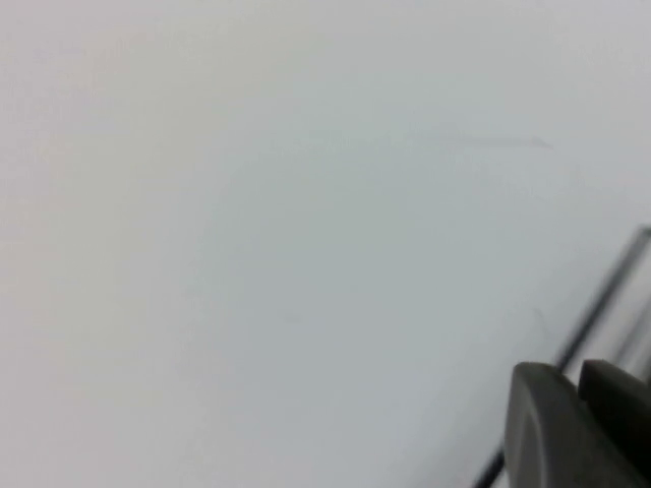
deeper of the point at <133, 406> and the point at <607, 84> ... point at <607, 84>
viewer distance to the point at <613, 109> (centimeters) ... 47
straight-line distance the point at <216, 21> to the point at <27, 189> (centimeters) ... 14
